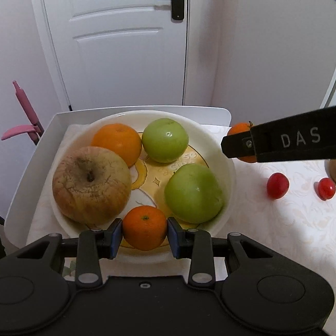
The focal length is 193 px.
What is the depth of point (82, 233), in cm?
9.7
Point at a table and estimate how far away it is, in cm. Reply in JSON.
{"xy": [289, 227], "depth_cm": 17.9}
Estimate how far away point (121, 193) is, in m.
0.157
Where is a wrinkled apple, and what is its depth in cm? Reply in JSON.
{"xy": [92, 184], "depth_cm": 15.0}
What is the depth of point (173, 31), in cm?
80.5
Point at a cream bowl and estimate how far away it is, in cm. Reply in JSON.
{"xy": [230, 165], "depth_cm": 19.6}
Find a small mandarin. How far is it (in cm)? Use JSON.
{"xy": [145, 227], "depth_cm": 13.1}
